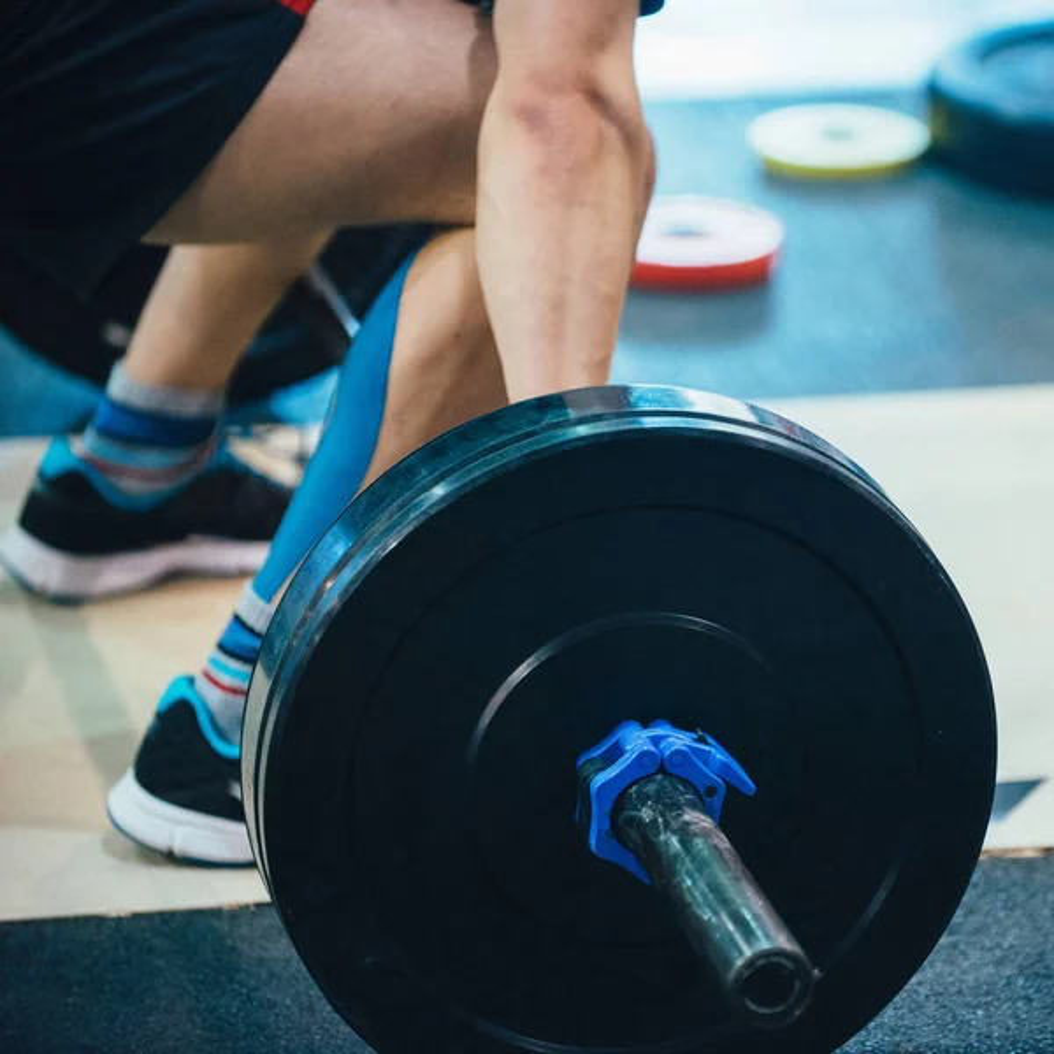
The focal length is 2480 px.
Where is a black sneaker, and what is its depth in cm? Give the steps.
Pixel: (183, 787)
Endpoints: (169, 685), (195, 863)
Size in pixels = sqrt((195 - 169)^2 + (863 - 685)^2) = 180 px
Actual size ≈ 11.9 cm
Depth = focal length * actual size / size in pixels = 2480 * 11.9 / 180 = 164.0 cm
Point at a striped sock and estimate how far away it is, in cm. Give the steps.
Pixel: (234, 663)
Endpoints: (220, 729), (252, 585)
Size in pixels = sqrt((252 - 220)^2 + (729 - 585)^2) = 148 px
Actual size ≈ 9.8 cm
Depth = focal length * actual size / size in pixels = 2480 * 9.8 / 148 = 164.2 cm
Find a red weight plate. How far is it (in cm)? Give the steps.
Pixel: (707, 245)
Endpoints: (638, 250), (782, 239)
Size in pixels = sqrt((782 - 638)^2 + (250 - 239)^2) = 144 px
Actual size ≈ 15.4 cm
Depth = focal length * actual size / size in pixels = 2480 * 15.4 / 144 = 265.2 cm
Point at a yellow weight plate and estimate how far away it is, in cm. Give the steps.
Pixel: (838, 141)
Endpoints: (747, 139), (928, 143)
Size in pixels = sqrt((928 - 747)^2 + (143 - 139)^2) = 181 px
Actual size ≈ 22.1 cm
Depth = focal length * actual size / size in pixels = 2480 * 22.1 / 181 = 302.8 cm
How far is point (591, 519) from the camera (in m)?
1.25
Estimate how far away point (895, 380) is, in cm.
234.9
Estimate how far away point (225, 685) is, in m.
1.65
